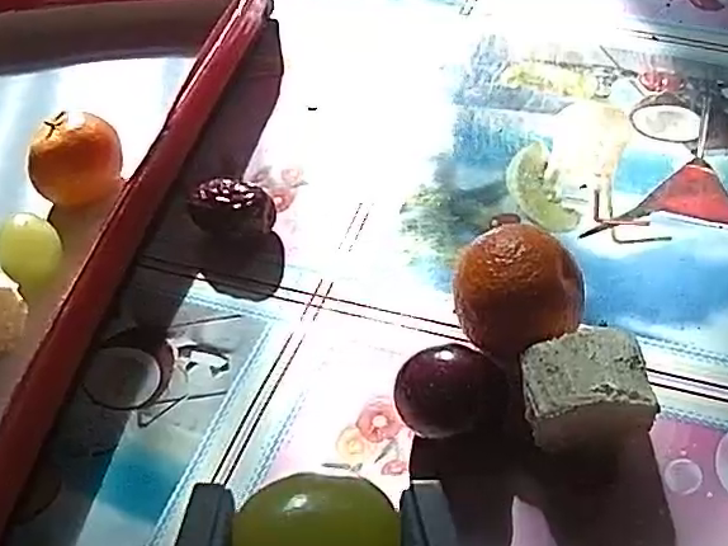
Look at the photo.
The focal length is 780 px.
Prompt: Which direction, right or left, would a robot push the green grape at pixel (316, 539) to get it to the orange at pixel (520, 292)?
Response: right

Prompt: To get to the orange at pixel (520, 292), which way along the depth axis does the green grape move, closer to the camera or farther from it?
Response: farther

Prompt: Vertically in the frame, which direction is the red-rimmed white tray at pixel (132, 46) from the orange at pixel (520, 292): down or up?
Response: up

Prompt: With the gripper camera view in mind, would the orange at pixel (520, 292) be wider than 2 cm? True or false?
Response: true

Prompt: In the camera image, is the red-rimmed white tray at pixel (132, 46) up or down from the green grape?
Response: up

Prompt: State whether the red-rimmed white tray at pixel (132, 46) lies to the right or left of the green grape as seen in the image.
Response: left

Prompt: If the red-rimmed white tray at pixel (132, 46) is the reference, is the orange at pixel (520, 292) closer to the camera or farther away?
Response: closer

